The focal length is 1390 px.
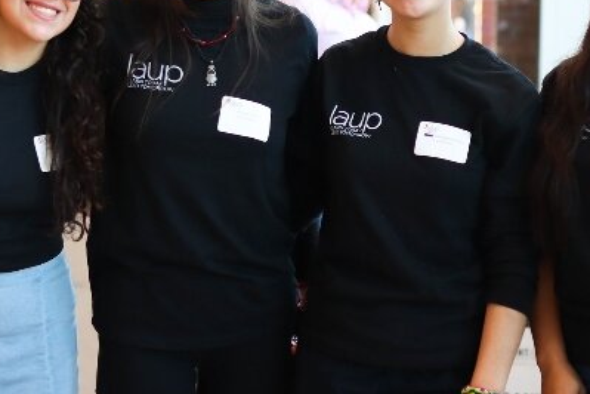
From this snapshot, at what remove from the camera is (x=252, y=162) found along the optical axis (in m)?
2.46

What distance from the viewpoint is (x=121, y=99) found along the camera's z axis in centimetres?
249

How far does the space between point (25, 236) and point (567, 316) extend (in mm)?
942

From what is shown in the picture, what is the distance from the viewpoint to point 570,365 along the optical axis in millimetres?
2379

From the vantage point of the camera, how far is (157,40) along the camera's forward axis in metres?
2.51

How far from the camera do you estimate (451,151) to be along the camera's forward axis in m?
2.31

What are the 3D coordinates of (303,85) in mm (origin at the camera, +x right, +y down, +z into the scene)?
(16, -203, 2536)

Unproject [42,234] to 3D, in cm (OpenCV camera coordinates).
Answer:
(-44, 7, 245)

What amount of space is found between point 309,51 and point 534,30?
3.63m

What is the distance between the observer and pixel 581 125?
231 cm

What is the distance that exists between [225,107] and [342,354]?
1.57 feet

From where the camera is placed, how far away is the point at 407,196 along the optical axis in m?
2.33

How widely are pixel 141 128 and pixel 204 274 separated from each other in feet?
0.92

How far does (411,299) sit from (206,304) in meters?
0.38

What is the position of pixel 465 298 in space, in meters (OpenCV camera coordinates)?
(0.29, 0.17, 2.35)

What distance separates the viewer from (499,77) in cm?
235

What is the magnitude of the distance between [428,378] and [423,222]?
0.88ft

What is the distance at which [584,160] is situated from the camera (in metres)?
2.28
